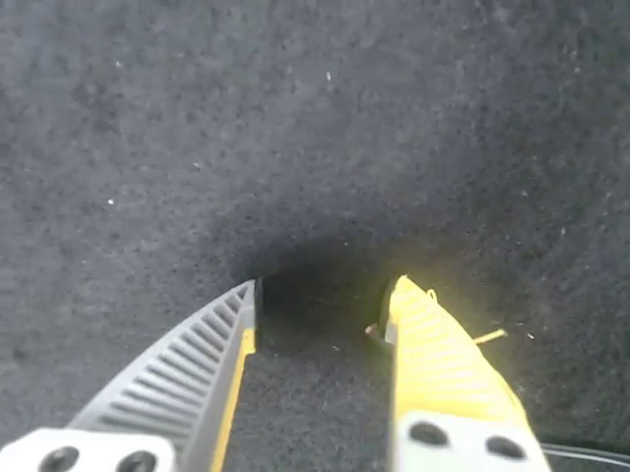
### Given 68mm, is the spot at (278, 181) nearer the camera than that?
no

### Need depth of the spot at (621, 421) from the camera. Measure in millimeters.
About 151mm.

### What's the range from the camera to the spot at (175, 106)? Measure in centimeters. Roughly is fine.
Its depth is about 11cm.

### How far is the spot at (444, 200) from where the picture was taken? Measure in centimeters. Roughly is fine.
I'd say 12cm.

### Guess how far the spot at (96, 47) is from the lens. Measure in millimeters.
About 103mm.

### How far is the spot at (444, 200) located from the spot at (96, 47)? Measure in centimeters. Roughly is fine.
Close to 9cm.

